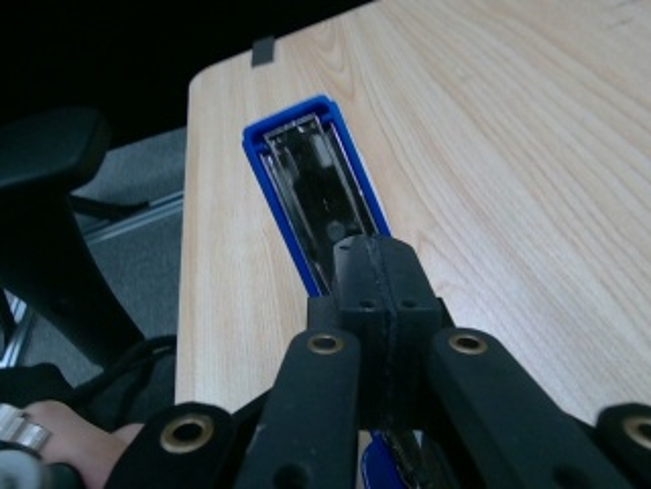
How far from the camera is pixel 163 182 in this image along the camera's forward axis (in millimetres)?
1497

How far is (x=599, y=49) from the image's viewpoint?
0.262 m

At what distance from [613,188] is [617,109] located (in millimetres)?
58

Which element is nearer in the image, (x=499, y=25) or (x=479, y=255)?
(x=479, y=255)

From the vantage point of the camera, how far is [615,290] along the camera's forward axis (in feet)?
0.548

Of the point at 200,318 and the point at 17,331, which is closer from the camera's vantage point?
the point at 200,318

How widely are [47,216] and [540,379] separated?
0.339 m

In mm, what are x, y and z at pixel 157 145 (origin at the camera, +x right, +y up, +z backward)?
(-634, 373, -1675)

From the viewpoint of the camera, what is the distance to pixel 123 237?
1.367m

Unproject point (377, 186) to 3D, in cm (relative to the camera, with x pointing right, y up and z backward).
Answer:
(2.9, 3.2, -24.4)

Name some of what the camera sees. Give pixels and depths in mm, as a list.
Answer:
- black office chair [1,204]: 288 mm

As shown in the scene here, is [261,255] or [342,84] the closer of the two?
[261,255]

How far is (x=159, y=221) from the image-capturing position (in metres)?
1.365

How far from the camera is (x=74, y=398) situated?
310mm

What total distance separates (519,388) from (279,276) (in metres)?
0.170

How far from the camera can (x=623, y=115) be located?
0.730 ft

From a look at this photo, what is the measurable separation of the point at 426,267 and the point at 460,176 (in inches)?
2.37

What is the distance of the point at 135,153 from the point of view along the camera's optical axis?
5.529 ft
